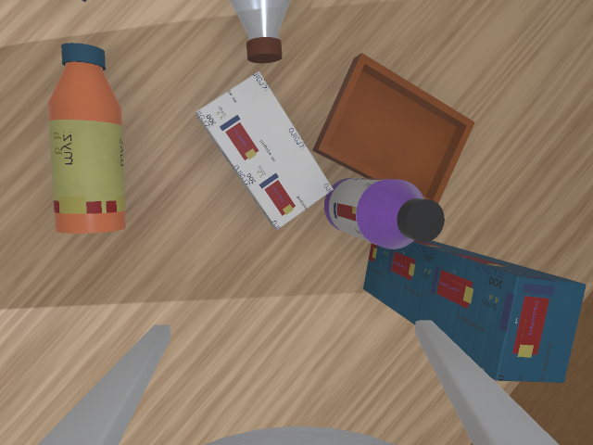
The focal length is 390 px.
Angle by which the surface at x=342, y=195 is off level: 90 degrees
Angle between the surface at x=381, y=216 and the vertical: 29 degrees
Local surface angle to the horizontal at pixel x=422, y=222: 0 degrees
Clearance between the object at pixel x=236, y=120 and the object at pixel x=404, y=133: 0.4 inches
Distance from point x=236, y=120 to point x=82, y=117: 4.7 inches
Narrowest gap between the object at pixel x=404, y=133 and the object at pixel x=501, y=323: 1.2 inches
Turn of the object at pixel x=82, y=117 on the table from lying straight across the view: 89 degrees
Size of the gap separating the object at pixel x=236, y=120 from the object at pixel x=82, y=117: 2.3 inches
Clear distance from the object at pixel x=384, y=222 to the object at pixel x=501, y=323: 0.4 inches
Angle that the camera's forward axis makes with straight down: 16 degrees
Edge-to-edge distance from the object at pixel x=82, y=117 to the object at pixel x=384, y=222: 7.2 inches
